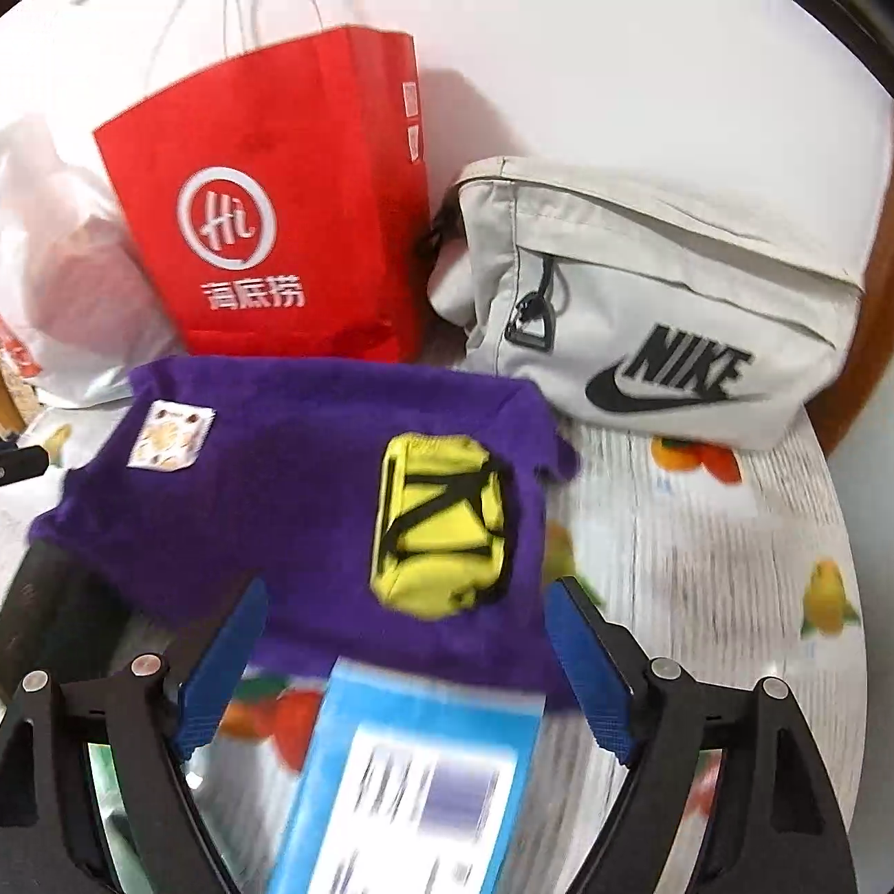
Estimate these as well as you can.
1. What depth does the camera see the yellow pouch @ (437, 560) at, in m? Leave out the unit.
0.211
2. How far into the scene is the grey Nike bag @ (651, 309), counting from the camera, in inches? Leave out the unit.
8.5
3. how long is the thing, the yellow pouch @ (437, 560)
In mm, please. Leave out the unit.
106
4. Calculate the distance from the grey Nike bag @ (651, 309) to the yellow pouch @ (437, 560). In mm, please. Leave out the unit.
197
